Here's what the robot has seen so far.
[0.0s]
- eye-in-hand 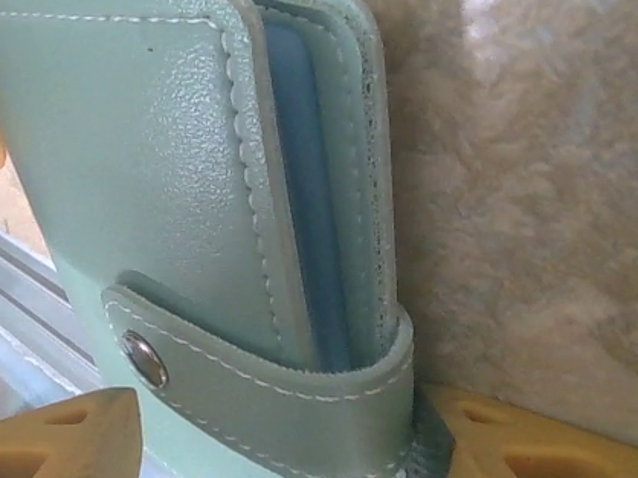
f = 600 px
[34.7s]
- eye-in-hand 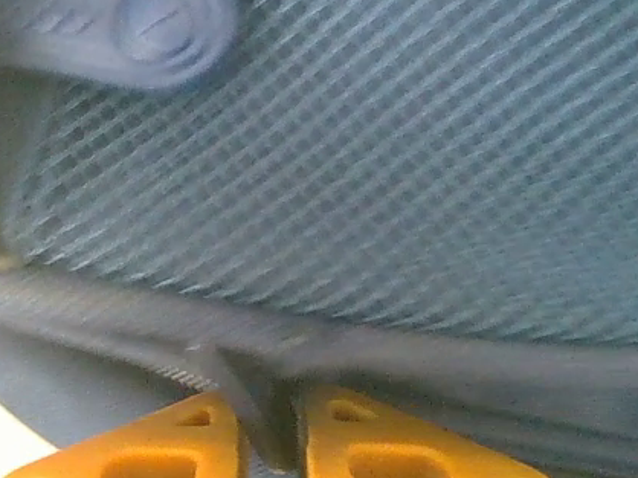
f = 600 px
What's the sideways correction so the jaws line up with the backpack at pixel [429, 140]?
In the left-right direction, the backpack at pixel [429, 140] is displaced from the claw by 15 millimetres right.

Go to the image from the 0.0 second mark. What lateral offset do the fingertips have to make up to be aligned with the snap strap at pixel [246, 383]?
For the fingers to line up with the snap strap at pixel [246, 383], the hand should shift 5 millimetres left.

